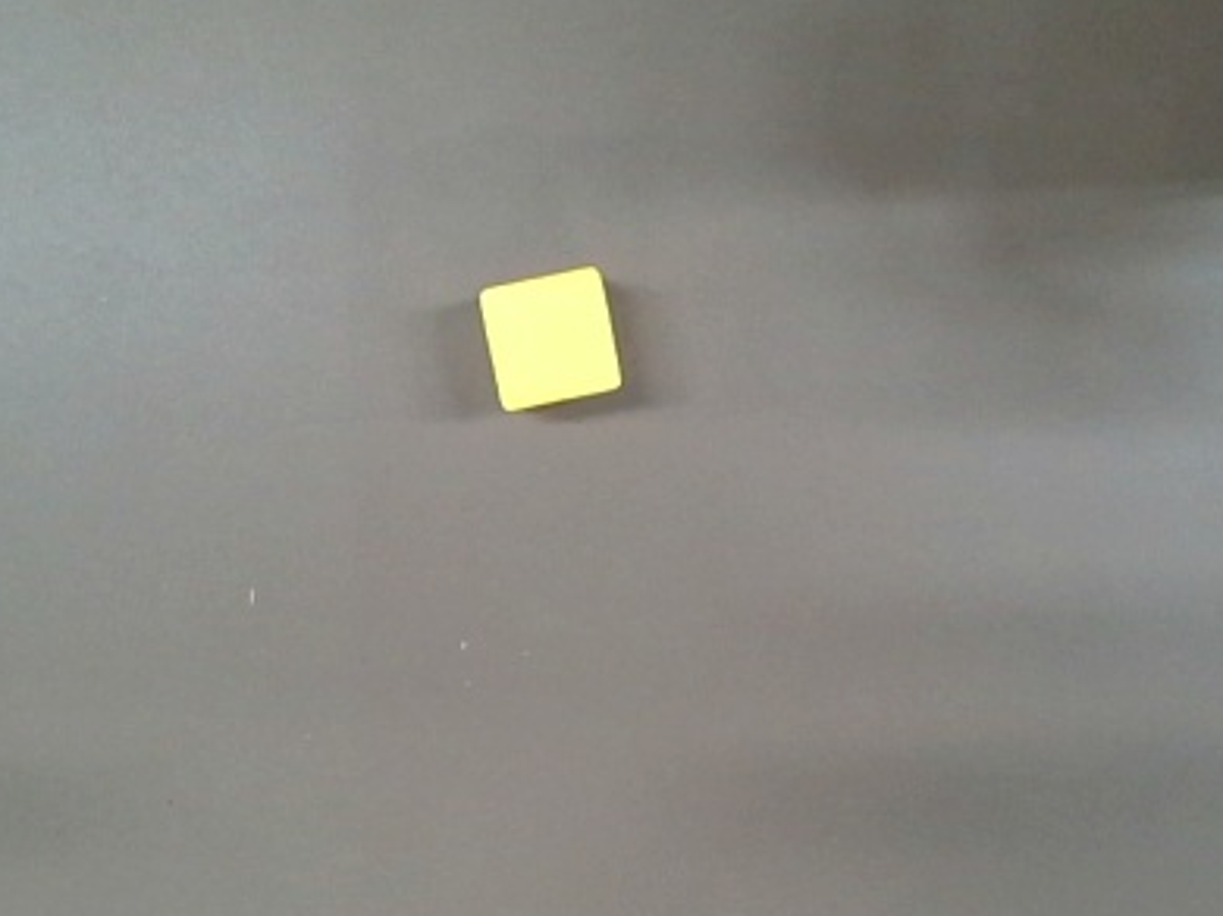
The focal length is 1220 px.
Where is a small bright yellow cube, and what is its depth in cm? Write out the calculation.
Location: (547, 324)
Edges: (538, 277), (563, 400)
Size in pixels = √((563 − 538)² + (400 − 277)²) = 126 px
Physical size ≈ 5.0 cm
Distance from the camera = focal length × physical size ÷ size in pixels = 1220 × 5.0 ÷ 126 = 48.4 cm
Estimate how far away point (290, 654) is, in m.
0.56
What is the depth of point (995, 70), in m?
0.52
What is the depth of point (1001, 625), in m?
0.56
